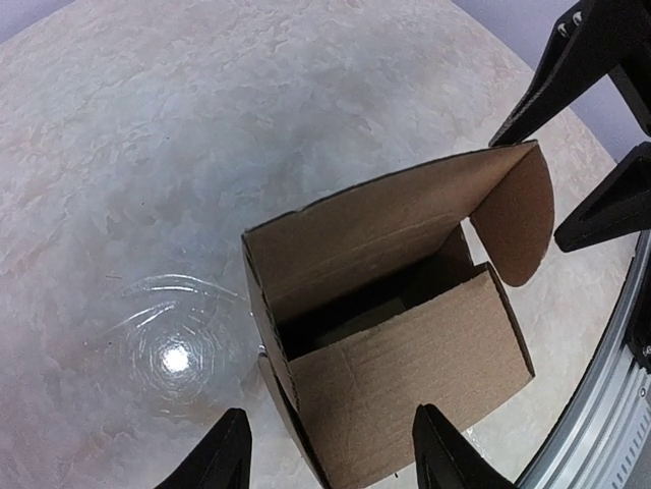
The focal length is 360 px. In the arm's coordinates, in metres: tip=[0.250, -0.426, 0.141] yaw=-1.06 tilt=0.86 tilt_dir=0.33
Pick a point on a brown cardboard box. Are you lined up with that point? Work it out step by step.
Brown cardboard box: pixel (342, 359)
Where the gripper would land if it went straight down: (313, 415)
Gap right in the picture ≈ 0.011 m
Gap up in the picture ≈ 0.021 m
Picture right, in the arm's axes = (cos(yaw), sin(yaw)) = (cos(-1.06), sin(-1.06)) = (0.489, -0.872)
Picture up, in the arm's axes = (-sin(yaw), cos(yaw)) = (0.872, 0.489)
Move = gap right · picture right + gap up · picture up = 0.011 · (0.489, -0.872) + 0.021 · (0.872, 0.489) = (0.024, 0.001) m
Goal = tip + move = (0.250, -0.426) + (0.024, 0.001) = (0.274, -0.425) m
Length of the move = √(0.024² + 0.001²) = 0.024 m
Lined up (within 0.02 m)? 0.024 ≥ 0.02, so no
